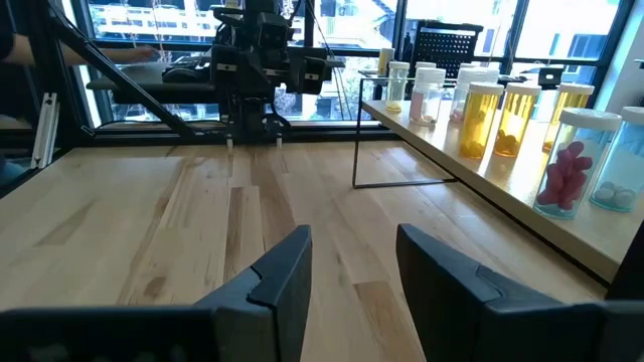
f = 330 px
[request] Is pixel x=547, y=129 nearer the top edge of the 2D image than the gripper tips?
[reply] Yes.
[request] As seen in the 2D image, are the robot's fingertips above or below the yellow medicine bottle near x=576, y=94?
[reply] In the 2D image, the robot's fingertips are below the yellow medicine bottle near x=576, y=94.
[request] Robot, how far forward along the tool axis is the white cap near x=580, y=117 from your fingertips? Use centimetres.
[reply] 7.7cm.
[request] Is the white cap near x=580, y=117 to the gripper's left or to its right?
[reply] Confirmed: right.
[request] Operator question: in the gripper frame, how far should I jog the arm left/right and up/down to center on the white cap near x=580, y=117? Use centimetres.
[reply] Shift 12.3cm right and 2.7cm up.
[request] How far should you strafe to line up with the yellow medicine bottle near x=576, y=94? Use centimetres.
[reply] Close to 21.1cm right.
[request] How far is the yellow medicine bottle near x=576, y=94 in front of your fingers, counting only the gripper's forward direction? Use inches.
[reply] The yellow medicine bottle near x=576, y=94: 8.0in.
